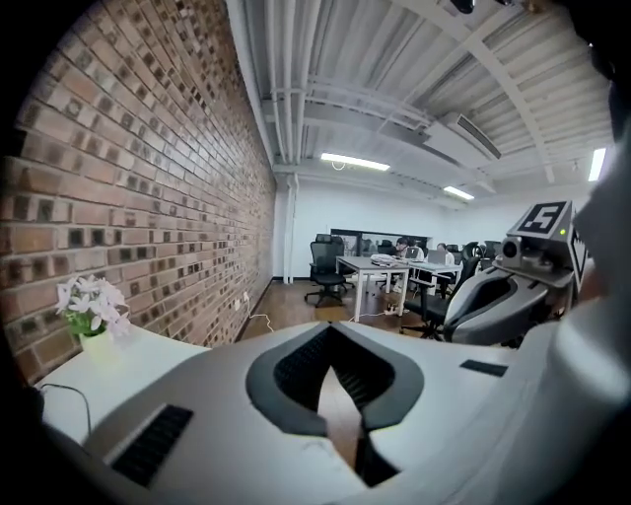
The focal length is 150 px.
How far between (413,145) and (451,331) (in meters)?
2.748

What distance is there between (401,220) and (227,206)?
4.107 metres

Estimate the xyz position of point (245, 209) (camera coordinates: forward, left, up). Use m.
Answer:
(1.478, 0.885, 0.410)

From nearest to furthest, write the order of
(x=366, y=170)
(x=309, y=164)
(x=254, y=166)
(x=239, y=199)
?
(x=239, y=199), (x=254, y=166), (x=309, y=164), (x=366, y=170)

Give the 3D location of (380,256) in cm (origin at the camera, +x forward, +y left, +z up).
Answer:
(199.3, -72.8, -13.6)

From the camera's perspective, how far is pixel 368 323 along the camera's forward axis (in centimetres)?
175.2

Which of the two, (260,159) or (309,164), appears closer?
(260,159)

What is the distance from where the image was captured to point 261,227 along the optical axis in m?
2.223

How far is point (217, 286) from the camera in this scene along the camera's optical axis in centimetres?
92.4

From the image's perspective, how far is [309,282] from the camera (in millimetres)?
3386

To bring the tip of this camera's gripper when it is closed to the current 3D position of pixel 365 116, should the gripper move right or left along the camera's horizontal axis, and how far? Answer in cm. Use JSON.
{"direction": "right", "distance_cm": 53.1}

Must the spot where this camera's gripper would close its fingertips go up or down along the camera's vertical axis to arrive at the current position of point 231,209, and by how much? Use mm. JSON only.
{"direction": "up", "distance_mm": 373}

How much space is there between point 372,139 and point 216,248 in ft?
9.289

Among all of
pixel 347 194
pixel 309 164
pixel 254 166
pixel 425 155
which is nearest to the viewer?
pixel 254 166

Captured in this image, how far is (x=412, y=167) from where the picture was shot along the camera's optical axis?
9.642 ft

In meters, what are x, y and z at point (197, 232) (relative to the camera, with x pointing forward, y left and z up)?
(0.691, 0.740, 0.085)

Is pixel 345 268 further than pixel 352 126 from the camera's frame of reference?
Yes

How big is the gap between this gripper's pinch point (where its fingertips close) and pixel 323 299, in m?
2.521

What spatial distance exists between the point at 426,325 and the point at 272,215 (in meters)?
3.260

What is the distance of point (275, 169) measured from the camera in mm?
2601

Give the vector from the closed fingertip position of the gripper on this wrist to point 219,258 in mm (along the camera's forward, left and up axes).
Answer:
(852, 809, -34)

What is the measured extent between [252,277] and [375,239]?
319.7cm

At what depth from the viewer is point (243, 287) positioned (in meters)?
1.449

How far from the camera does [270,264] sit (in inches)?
121.04

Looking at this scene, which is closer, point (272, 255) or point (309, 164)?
point (309, 164)

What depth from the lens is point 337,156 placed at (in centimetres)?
208.9

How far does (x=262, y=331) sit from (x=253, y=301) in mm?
534
